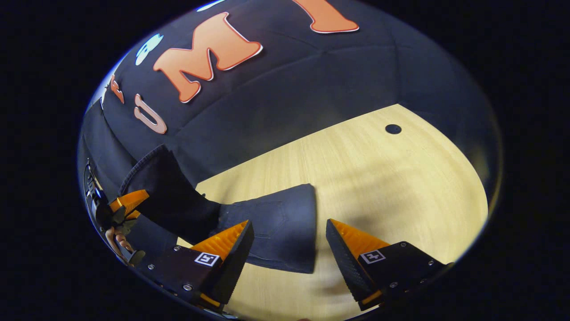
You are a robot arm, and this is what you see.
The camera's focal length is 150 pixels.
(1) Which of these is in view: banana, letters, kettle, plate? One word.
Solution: Letters
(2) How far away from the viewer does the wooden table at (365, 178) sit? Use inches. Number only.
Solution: 11.2
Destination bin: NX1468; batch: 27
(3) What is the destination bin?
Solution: NX1468
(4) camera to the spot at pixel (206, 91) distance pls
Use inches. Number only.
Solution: 14.4
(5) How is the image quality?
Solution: Fisheye view, slightly blurry, with dark edges
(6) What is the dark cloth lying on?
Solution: The dark cloth is lying partly on the light wooden table.
